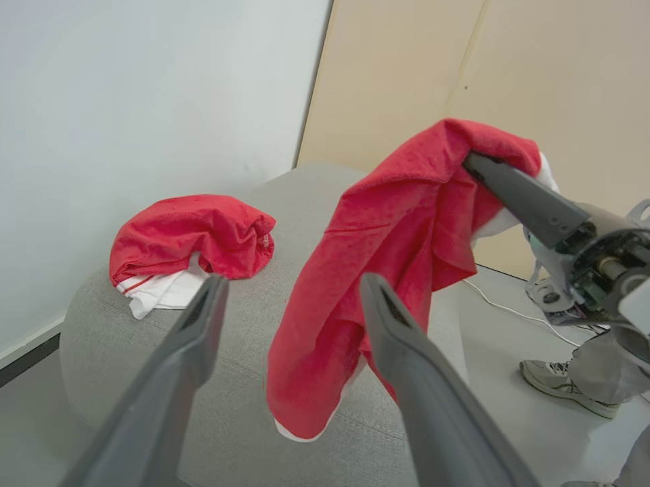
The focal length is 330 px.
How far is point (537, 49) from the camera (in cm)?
114.2
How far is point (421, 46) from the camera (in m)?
1.270
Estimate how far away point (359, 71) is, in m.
1.390
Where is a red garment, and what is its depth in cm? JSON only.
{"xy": [410, 214], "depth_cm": 18.8}
